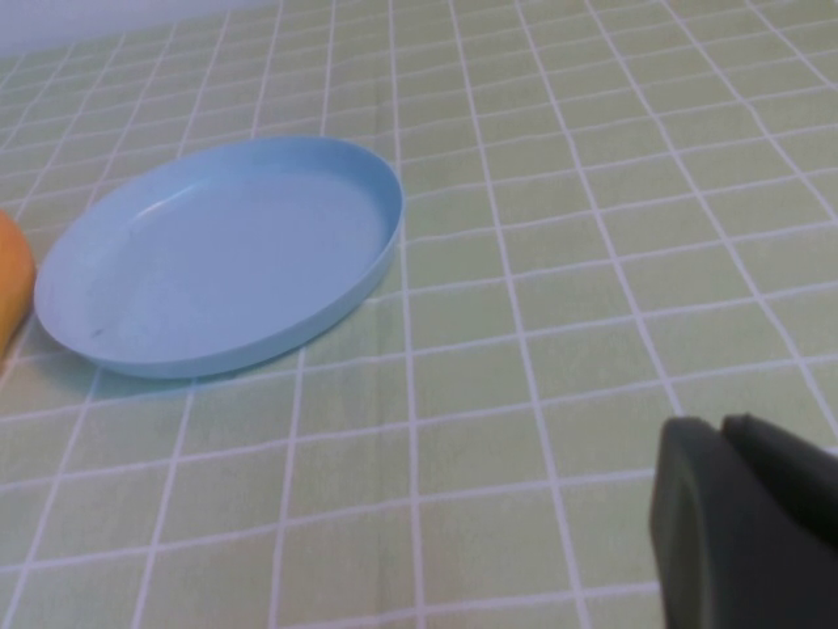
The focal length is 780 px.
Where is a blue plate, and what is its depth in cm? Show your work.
Location: (224, 248)
Edges: (38, 319), (402, 202)
Span in pixels = sqrt((402 - 38)^2 + (319 - 202)^2) = 382 px
Actual span ≈ 18.0 cm
Depth = focal length * actual span / span in pixels = 780 * 18.0 / 382 = 36.8 cm
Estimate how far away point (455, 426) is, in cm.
30.0
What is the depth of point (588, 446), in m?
0.285
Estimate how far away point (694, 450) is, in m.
0.103
